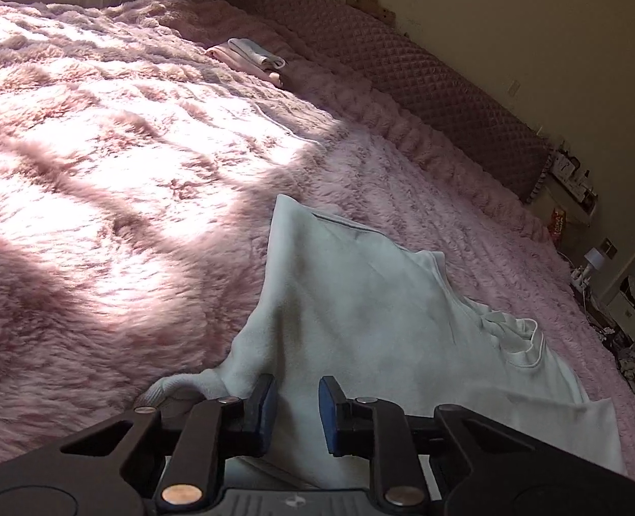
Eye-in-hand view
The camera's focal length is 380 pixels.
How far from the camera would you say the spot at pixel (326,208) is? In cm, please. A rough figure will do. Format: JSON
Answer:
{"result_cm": 43}
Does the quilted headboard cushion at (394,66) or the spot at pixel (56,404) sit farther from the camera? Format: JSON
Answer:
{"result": "quilted headboard cushion at (394,66)"}
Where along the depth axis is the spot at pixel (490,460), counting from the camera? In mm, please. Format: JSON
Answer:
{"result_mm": 64}
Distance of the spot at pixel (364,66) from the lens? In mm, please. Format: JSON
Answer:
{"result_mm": 1771}
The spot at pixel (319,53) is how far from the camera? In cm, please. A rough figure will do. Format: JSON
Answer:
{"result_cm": 173}
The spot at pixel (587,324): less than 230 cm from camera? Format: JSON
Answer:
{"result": true}
